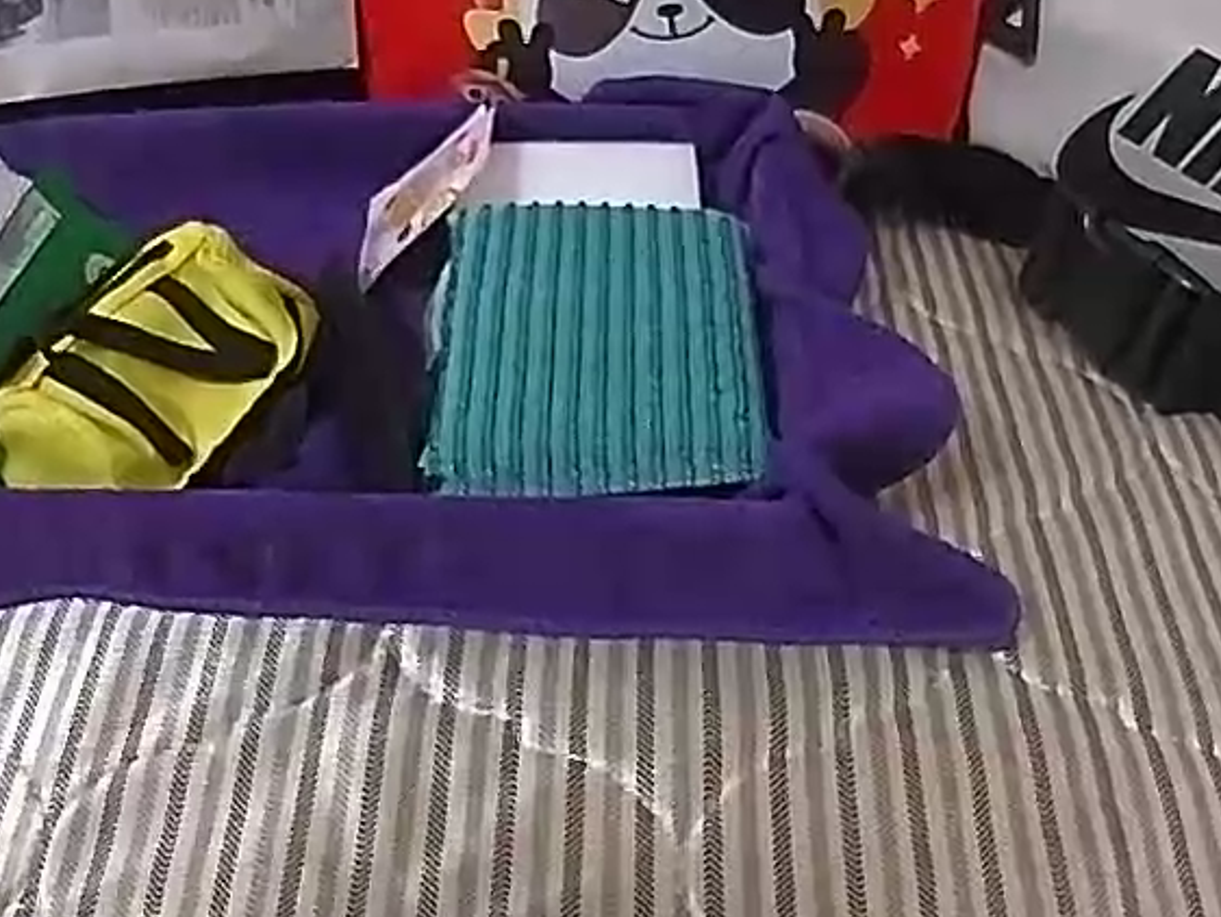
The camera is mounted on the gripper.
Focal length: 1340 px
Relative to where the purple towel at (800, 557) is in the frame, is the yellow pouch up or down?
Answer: up
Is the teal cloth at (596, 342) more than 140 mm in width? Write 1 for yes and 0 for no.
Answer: 0
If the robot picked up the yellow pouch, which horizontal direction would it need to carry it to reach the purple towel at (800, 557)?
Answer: right
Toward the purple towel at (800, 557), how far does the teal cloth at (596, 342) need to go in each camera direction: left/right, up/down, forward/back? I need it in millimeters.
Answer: right: 51 mm / down: 57 mm / back: 27 mm
